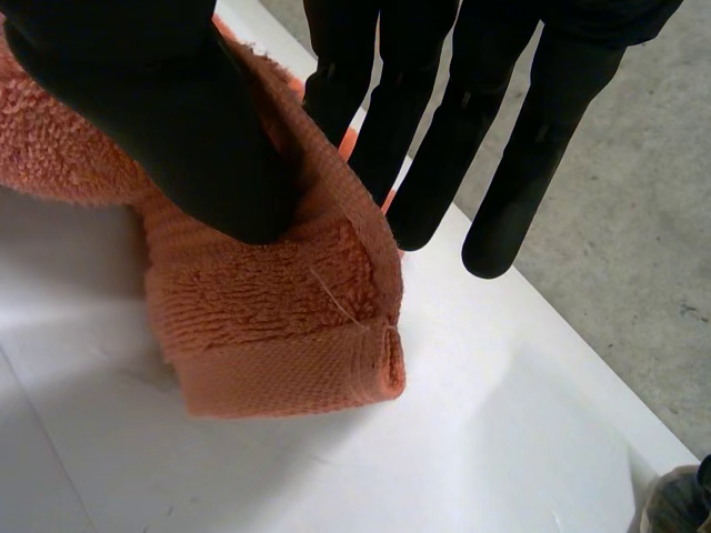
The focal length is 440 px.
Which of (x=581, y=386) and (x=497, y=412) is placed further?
(x=581, y=386)

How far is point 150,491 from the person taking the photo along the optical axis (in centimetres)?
11.3

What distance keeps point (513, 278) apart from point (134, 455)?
1.590 ft

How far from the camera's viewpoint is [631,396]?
49.3 cm

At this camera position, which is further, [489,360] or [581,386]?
[581,386]

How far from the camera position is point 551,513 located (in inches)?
8.70

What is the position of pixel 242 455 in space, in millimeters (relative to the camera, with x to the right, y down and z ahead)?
(-34, 61, 137)

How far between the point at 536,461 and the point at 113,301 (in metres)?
0.233

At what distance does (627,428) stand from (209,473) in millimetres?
403

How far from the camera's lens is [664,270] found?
1.601 ft

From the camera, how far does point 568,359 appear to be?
0.430 m

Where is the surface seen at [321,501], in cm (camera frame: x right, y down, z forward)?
(-1.0, 7.9, 14.4)

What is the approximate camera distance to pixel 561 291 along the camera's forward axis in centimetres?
54.6

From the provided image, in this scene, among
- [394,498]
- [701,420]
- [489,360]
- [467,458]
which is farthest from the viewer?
[701,420]

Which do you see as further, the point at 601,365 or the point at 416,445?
the point at 601,365

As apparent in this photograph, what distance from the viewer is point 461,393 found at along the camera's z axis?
0.246 m

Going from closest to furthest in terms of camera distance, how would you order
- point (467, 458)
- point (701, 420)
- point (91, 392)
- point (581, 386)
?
point (91, 392) < point (467, 458) < point (581, 386) < point (701, 420)

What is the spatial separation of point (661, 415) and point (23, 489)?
24.09 inches

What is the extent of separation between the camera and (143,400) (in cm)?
12.9

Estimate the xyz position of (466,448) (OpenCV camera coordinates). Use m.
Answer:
(0.056, 0.091, 0.214)

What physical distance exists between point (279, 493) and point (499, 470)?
0.131 metres

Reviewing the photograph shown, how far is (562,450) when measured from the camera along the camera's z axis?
0.906 ft

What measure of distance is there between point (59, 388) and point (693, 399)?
1.995 feet
